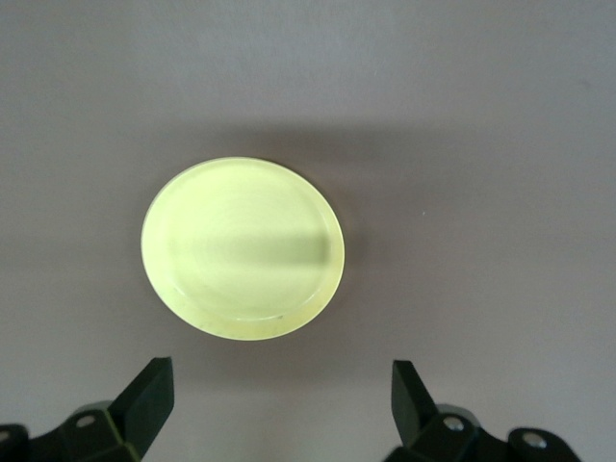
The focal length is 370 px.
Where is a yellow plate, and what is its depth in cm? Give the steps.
Position in the image: (243, 245)
Endpoints: (141, 248), (343, 248)
Apparent size = 343 - 141 = 202 px
Real size ~ 18.4 cm
Distance from the camera = focal length * real size / apparent size = 370 * 18.4 / 202 = 33.7 cm
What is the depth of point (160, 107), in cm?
30.4
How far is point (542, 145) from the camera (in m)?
0.321
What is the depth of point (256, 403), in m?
0.425
